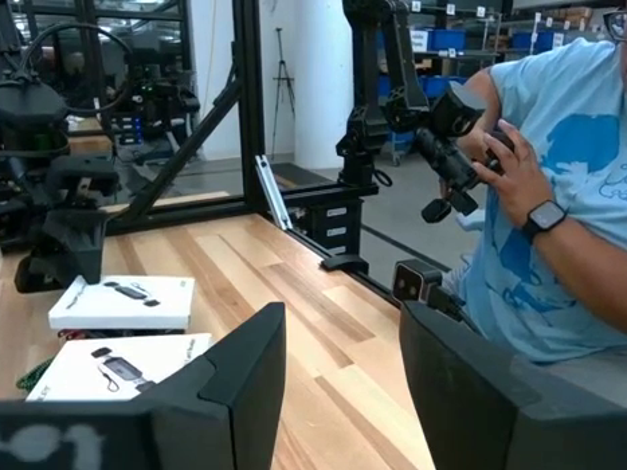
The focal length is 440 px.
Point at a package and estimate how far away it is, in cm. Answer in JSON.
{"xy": [145, 301], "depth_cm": 39.1}
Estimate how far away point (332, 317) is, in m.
0.464
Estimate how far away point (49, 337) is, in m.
0.419
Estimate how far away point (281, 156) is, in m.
4.514
